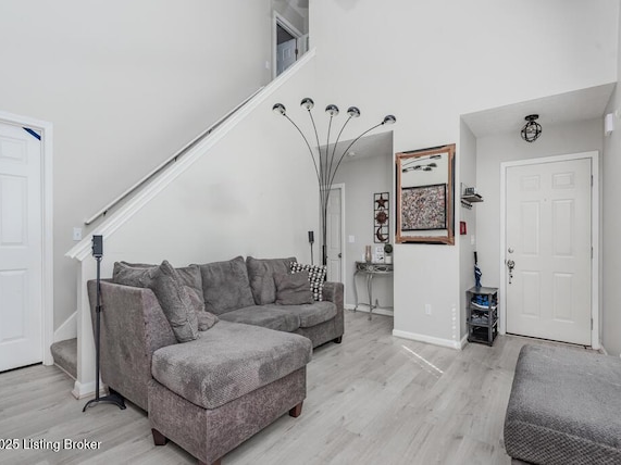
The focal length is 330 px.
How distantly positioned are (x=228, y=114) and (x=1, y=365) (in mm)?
3294

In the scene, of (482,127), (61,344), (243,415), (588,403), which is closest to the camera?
(588,403)

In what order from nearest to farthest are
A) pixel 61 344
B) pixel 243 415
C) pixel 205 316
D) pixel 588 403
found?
pixel 588 403, pixel 243 415, pixel 205 316, pixel 61 344

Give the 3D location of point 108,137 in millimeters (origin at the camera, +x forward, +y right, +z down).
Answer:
(3597, -2122, -1002)

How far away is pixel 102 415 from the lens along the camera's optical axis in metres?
2.25

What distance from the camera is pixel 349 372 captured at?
2.91 m

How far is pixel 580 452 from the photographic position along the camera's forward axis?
1091 millimetres

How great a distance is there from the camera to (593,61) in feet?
9.12

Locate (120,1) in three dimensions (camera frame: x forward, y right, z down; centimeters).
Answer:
(371, -206, -251)

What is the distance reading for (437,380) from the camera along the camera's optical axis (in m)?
2.72

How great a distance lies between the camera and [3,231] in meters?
3.03

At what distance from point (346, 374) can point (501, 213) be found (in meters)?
2.76

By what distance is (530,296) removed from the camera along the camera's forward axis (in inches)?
151

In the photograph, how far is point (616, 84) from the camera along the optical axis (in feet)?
8.88

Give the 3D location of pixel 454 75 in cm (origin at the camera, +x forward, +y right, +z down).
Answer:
(352, 155, -170)

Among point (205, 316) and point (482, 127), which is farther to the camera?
point (482, 127)

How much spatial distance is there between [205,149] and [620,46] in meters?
3.70

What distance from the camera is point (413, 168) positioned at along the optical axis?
3.78 m

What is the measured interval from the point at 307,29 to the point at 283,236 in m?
4.78

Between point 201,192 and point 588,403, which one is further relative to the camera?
point 201,192

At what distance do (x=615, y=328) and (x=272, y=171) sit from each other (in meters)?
3.72

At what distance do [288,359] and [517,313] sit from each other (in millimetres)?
3271

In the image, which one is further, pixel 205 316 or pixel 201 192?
pixel 201 192
